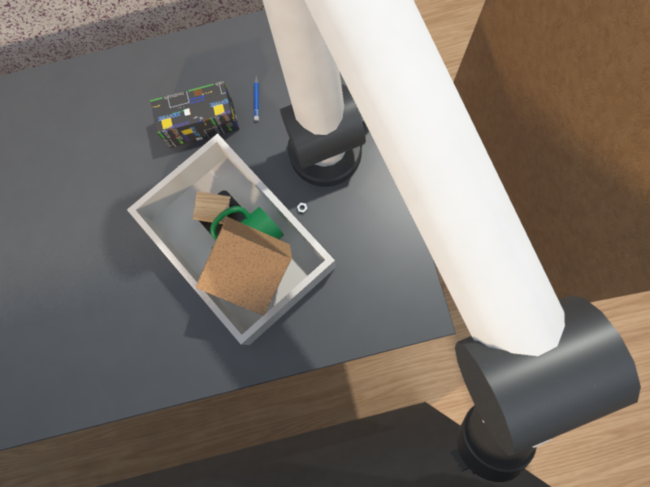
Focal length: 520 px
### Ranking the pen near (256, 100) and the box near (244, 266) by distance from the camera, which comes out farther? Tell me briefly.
It's the pen.

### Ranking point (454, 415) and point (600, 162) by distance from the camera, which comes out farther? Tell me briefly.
It's point (454, 415).

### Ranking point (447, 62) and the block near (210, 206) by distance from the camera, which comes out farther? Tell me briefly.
It's point (447, 62).

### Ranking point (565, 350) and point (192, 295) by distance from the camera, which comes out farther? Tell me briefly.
It's point (192, 295).

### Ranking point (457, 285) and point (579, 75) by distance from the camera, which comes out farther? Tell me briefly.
It's point (579, 75).

